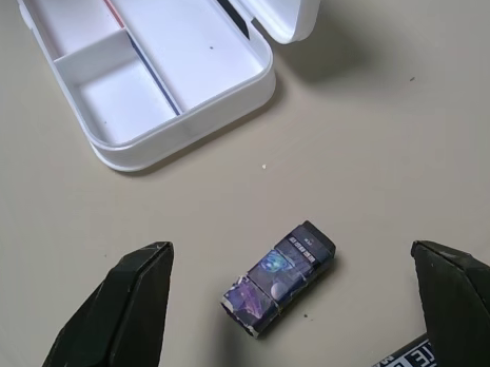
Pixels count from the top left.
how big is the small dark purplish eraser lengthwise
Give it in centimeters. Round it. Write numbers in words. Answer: four centimetres
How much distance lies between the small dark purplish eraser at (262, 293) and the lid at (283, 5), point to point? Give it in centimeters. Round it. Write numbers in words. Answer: twelve centimetres
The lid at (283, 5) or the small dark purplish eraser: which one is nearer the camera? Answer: the small dark purplish eraser
